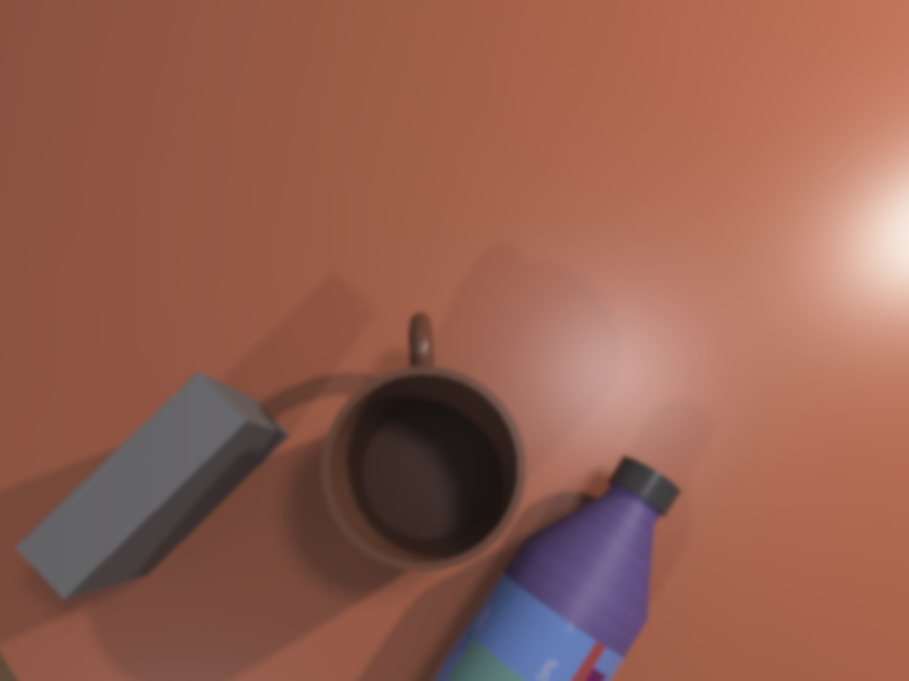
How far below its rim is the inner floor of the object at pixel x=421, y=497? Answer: around 3.0 inches
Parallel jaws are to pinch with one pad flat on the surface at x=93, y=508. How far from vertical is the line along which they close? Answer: around 0°
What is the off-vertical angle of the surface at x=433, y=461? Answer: around 90°
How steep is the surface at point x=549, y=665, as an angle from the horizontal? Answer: around 0°
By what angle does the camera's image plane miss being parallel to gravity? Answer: around 78°
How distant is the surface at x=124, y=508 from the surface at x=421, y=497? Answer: around 5.3 inches
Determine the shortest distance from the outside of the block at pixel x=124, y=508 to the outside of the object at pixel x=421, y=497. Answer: around 1.3 inches
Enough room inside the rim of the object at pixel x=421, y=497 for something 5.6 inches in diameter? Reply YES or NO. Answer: NO
